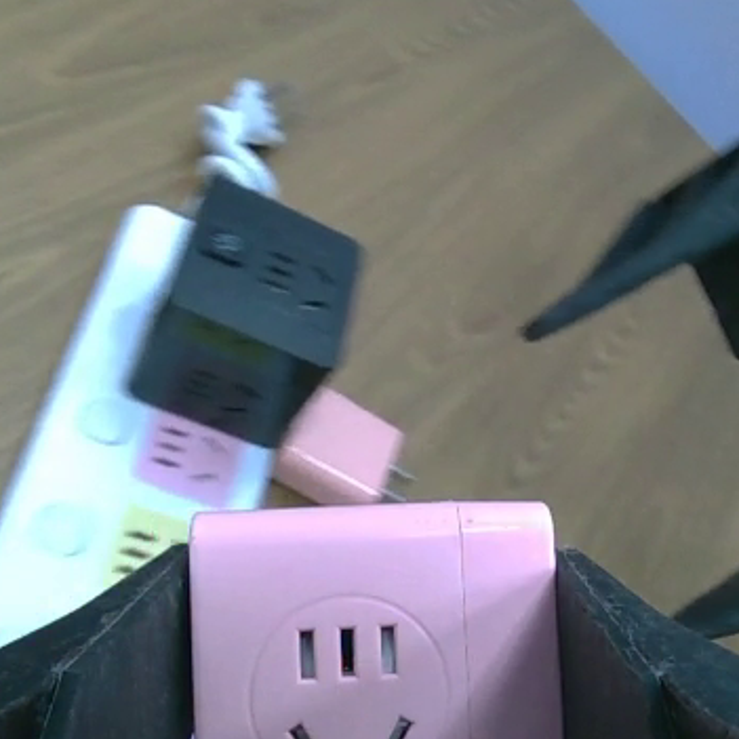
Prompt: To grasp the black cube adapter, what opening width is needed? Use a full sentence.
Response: For the black cube adapter, the width is 2.2 inches.

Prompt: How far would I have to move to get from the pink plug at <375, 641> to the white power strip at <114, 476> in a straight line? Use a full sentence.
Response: A straight line from the pink plug at <375, 641> to the white power strip at <114, 476> would be 6.8 inches long.

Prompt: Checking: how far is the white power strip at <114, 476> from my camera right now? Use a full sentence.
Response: The camera is separated from the white power strip at <114, 476> by 10.7 inches.

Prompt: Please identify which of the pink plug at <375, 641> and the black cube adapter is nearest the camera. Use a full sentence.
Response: Between the black cube adapter and the pink plug at <375, 641>, the nearer to the camera turns out to be the pink plug.

